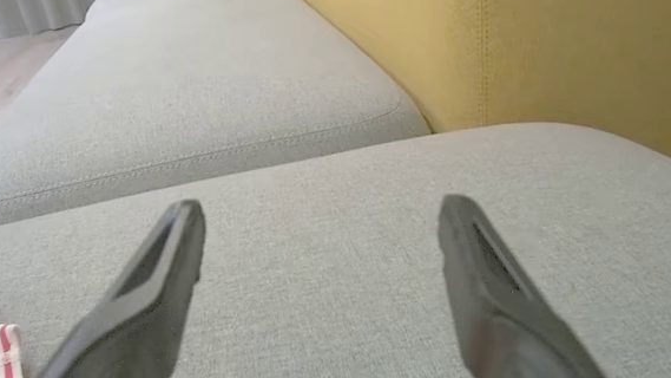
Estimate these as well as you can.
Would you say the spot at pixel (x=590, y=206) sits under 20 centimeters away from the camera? No.
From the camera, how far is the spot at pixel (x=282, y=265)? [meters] It's roughly 0.327 meters from the lens.
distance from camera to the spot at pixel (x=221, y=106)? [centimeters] Depth: 65.8 centimeters.
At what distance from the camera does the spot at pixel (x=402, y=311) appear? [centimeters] About 28.7 centimeters from the camera.
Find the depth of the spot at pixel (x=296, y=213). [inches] Depth: 15.0 inches.
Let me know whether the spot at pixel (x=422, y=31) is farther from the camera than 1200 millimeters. No.
